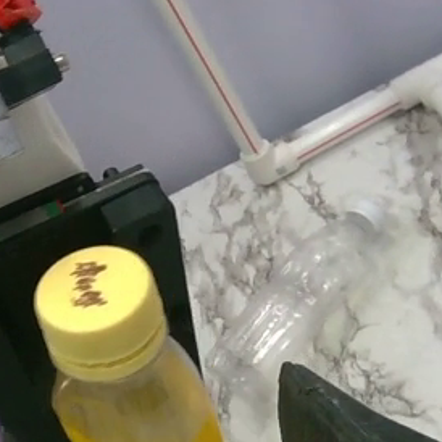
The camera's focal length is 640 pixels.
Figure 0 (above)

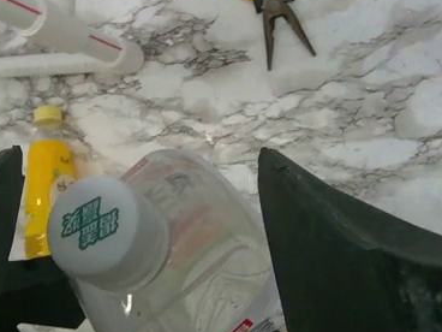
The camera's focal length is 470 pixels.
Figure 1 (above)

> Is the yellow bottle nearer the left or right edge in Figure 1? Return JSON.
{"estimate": "left"}
